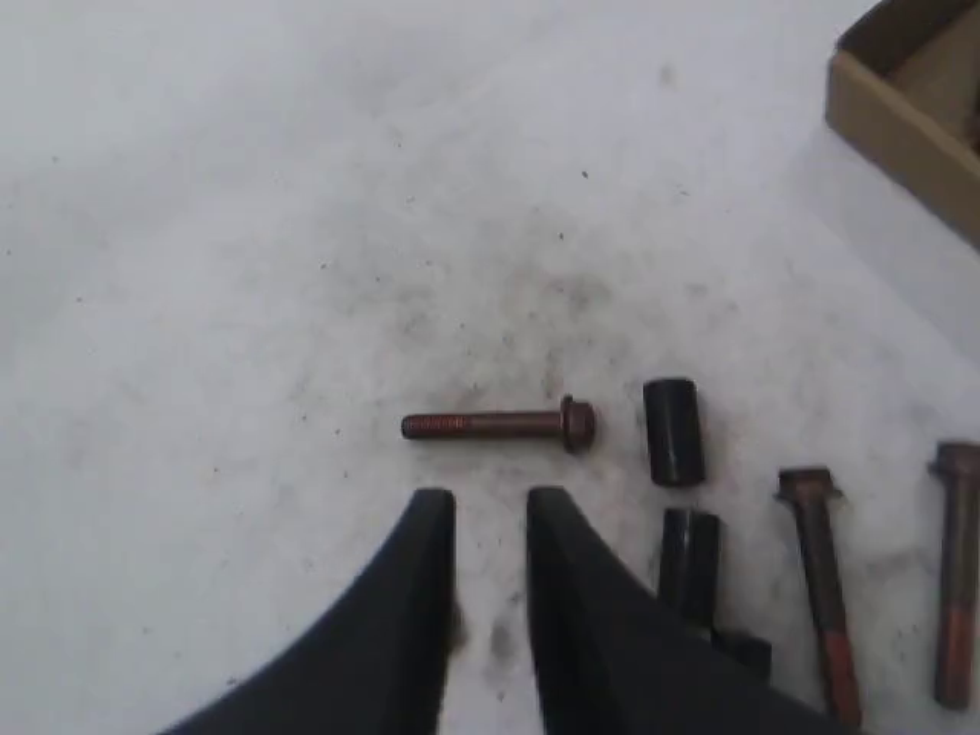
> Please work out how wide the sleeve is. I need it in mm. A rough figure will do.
18 mm
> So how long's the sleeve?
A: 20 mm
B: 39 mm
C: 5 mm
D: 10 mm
B: 39 mm
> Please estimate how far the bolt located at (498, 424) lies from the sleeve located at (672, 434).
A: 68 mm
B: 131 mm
A: 68 mm
